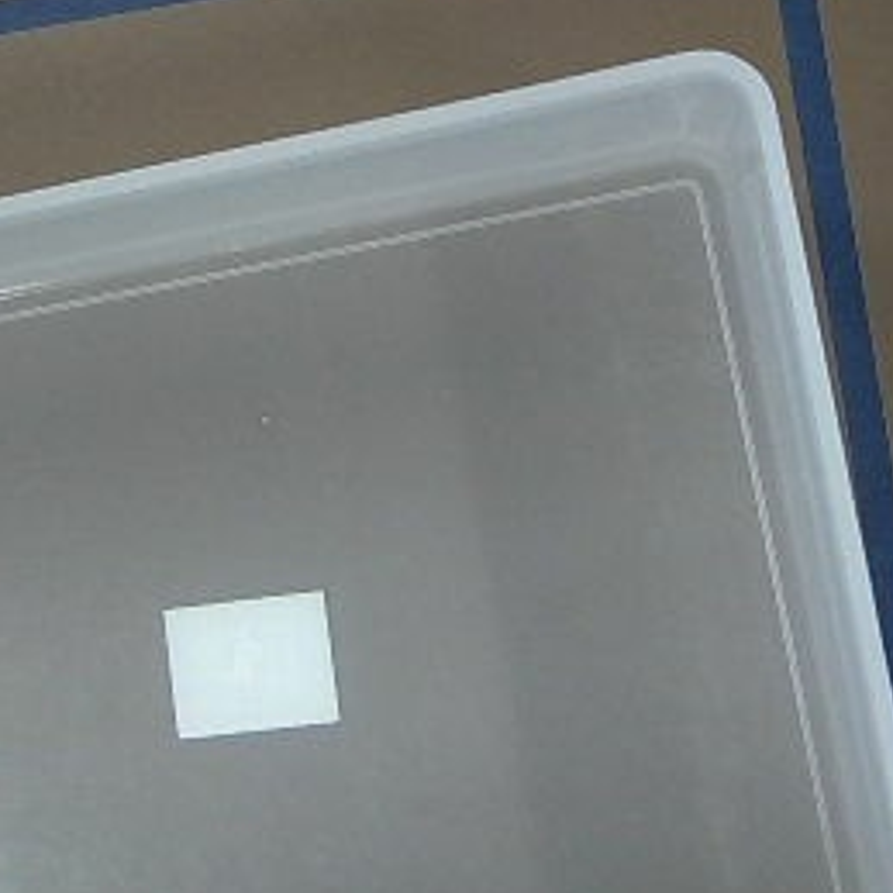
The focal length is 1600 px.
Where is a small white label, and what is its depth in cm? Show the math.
Pixel: (249, 667)
Endpoints: (172, 676), (333, 657)
Size in pixels = sqrt((333 - 172)**2 + (676 - 657)**2) = 162 px
Actual size ~ 4.5 cm
Distance from the camera = focal length * actual size / size in pixels = 1600 * 4.5 / 162 = 44.4 cm
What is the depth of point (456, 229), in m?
0.436
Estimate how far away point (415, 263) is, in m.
0.437
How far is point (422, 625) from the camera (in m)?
0.431
